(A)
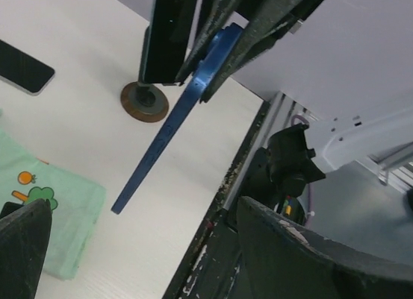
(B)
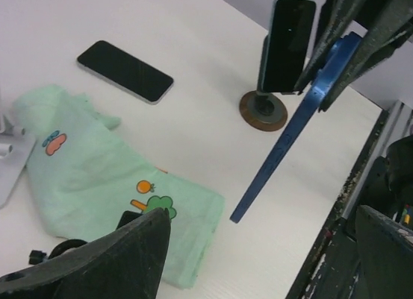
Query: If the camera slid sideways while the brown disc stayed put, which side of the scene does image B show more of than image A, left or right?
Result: Left
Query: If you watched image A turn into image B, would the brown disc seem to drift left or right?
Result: Right
